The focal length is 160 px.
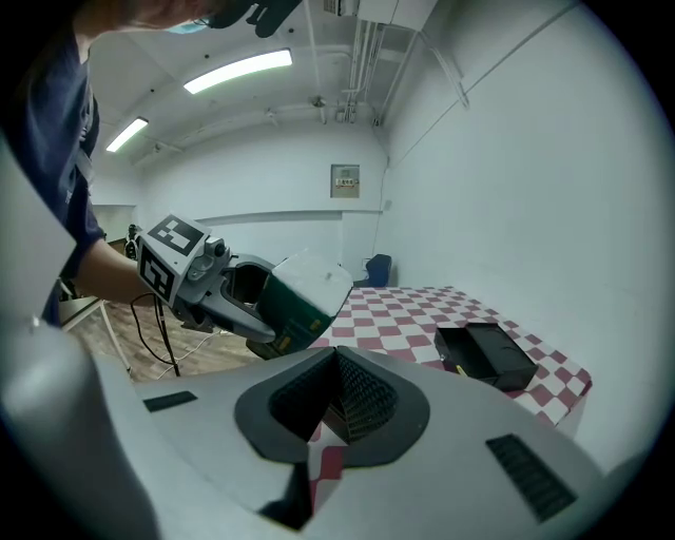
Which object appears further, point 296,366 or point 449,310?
point 449,310

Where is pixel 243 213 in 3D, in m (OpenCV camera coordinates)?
(-1.691, -0.996, 2.526)

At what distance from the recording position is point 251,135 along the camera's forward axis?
2179mm

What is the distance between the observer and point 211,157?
223.9 centimetres

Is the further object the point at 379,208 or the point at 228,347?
the point at 379,208

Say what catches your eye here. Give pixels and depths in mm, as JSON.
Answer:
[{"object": "table", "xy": [406, 325], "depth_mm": 611}, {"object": "packet", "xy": [295, 297], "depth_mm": 117}]

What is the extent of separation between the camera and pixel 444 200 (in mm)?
1094

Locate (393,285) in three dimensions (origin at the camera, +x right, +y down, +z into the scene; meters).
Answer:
(0.844, 0.243, 2.300)

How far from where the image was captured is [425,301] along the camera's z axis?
832mm

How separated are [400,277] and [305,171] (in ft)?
7.399

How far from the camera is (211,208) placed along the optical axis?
2.480 metres

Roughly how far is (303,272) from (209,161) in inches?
152.91

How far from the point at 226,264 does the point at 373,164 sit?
2881mm

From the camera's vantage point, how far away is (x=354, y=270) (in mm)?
2767

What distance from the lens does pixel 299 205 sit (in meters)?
2.521

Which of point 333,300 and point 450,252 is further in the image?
point 450,252

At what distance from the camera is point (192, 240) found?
14.5 centimetres

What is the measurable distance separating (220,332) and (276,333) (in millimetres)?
2063
